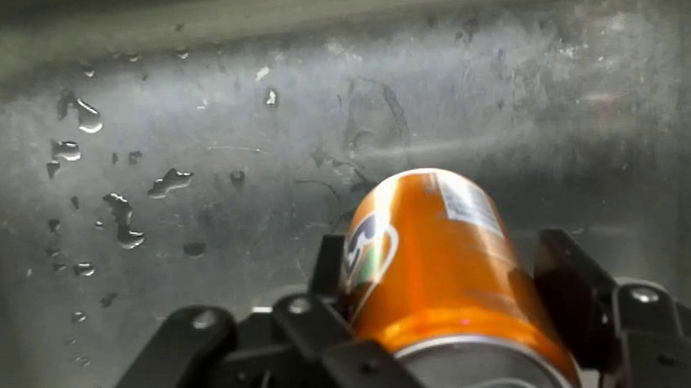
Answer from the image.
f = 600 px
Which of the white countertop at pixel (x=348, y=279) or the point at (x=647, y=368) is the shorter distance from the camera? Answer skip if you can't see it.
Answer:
skip
Where in the image do you see an orange soft-drink can, and how far from the camera (in centimeters)? Answer skip if you can't see it.
Answer:
(x=445, y=256), 14.8 centimeters
